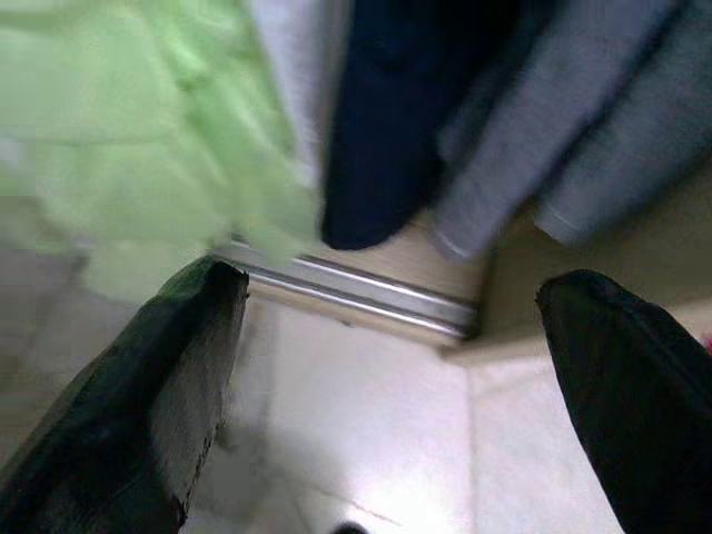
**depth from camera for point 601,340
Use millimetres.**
79 mm

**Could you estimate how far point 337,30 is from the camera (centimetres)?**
27.5 cm

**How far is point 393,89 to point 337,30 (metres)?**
0.055 m

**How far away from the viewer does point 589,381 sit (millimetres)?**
83 mm

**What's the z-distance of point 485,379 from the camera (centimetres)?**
69.8 cm

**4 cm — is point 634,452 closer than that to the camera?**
No

